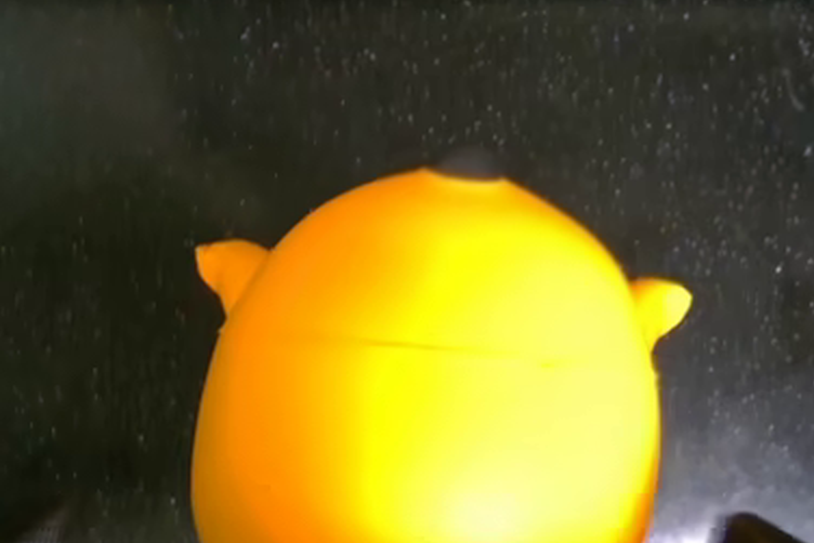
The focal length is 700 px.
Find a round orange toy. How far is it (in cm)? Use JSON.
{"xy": [427, 440], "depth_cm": 6.8}
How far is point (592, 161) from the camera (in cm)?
20.3
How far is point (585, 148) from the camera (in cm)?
20.4
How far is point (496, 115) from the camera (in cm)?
20.7
